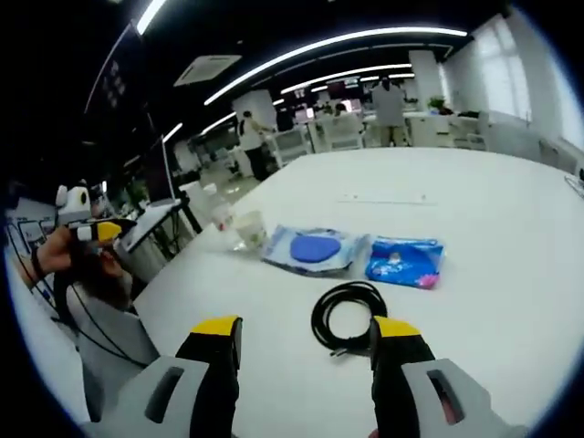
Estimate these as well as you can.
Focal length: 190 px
Input: The arm nudges the blue tissue pack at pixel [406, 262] directly toward the paper cup. In which image direction does the blue tissue pack move, right or left?
Output: Left.
Input: The blue tissue pack sits toward which compass direction, east or west, if this photo was taken with the camera level and looking north?
Output: East.
